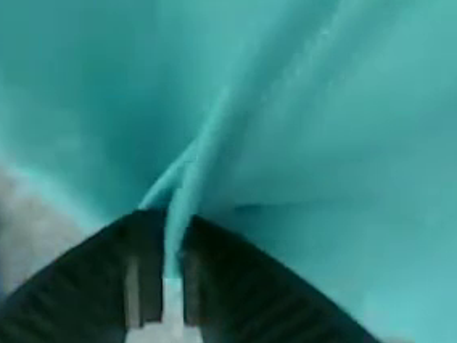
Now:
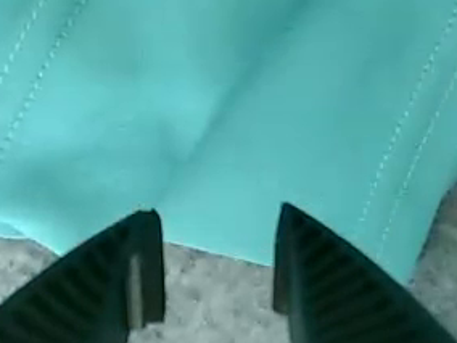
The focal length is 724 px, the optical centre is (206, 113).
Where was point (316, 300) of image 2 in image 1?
on the gripper
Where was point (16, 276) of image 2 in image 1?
out of view
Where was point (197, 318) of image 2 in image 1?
out of view
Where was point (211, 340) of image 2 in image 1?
out of view
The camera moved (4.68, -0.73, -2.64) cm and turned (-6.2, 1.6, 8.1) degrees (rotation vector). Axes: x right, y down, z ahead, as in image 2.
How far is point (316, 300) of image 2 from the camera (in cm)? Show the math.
Same point in image 1: it moves with the camera, so can't triangulate
Estimated depth ≈ 10.6 cm
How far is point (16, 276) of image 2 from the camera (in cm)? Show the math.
Same point in image 1: out of view, so can't triangulate
Estimated depth ≈ 19.0 cm
